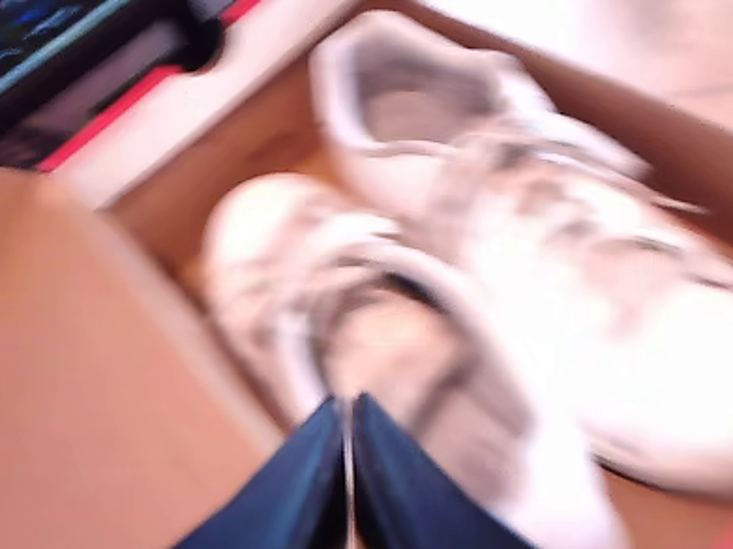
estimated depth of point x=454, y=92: 417 millimetres.
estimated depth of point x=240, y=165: 481 millimetres.
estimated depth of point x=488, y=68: 373 millimetres.
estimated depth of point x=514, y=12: 535 millimetres.
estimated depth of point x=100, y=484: 332 millimetres.
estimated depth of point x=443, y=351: 345 millimetres.
